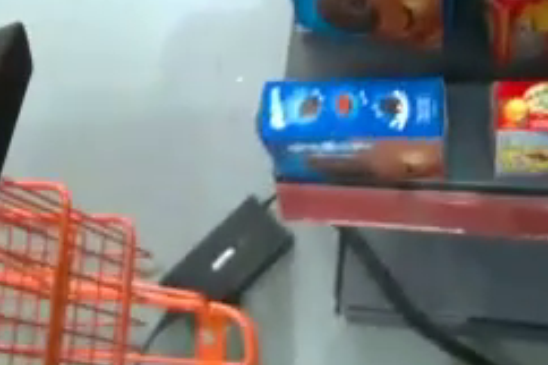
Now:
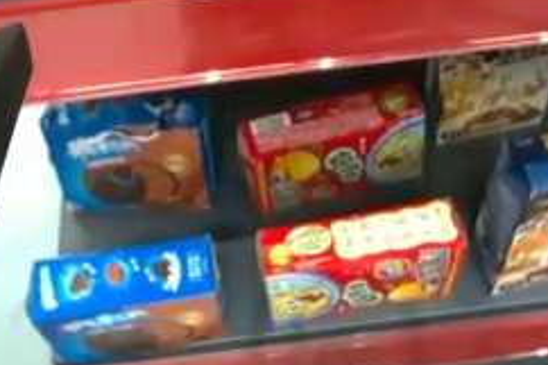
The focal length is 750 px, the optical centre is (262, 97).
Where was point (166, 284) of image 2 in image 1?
[393, 121]
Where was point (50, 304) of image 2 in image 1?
[278, 124]
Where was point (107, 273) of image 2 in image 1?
[335, 102]
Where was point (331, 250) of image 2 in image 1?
out of view
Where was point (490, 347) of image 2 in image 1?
out of view
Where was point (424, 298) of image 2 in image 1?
out of view
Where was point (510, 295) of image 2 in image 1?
out of view
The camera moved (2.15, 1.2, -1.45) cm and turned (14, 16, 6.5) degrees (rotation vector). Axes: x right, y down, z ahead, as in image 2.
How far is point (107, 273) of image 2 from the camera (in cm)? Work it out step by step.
Match in image 1: (335, 102)
Lens distortion: small
With the camera's turn undone = (335, 102) rotated by (-14, -16, -6.5) degrees = (133, 295)
Shift in x = 133 − 107 = 26 px
Pixels from centre = 133 − 262 = -129 px
Depth = (focal length × move right − pixels from centre × move ahead) / shift = (750 × 2.15 − (-129) × (-1.45)) / 26 = (1612.5 − 187.05) / 26 = 1425.45 / 26 = 54.8 cm
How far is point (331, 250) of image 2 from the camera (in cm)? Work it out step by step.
Match in image 1: out of view, so can't triangulate
Depth ≈ 54.7 cm
